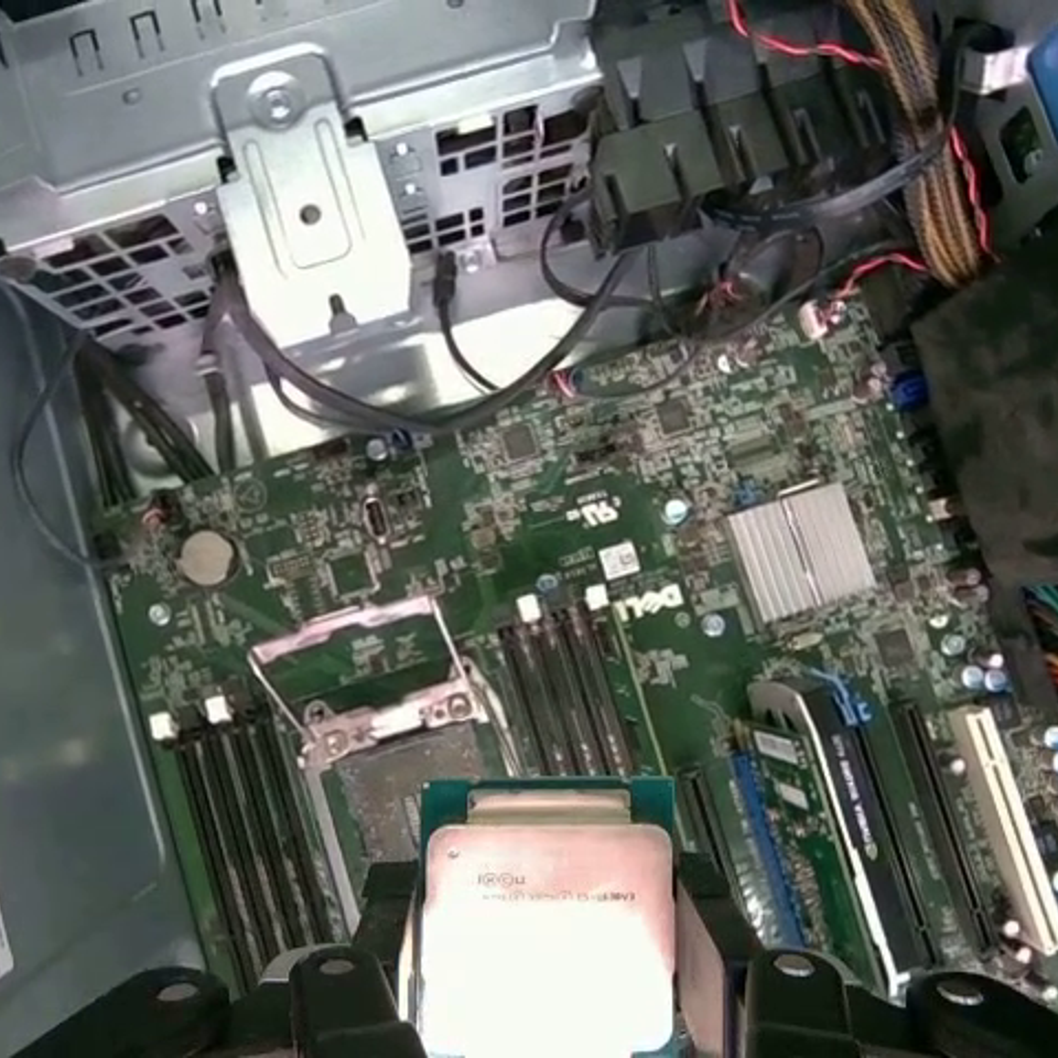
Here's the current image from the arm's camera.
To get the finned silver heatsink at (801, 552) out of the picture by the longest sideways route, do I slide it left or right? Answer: left
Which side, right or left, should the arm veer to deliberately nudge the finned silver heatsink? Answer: right
